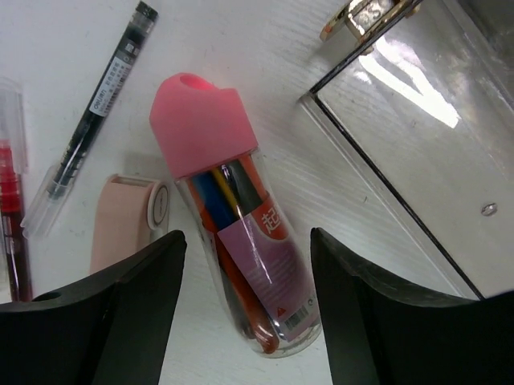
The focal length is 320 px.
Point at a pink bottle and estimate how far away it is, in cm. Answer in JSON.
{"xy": [198, 119], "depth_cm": 12.8}
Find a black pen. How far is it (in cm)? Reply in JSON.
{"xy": [43, 210], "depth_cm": 17.9}
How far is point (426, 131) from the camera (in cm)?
15.7
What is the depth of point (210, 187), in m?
0.13
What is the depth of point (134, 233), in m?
0.15
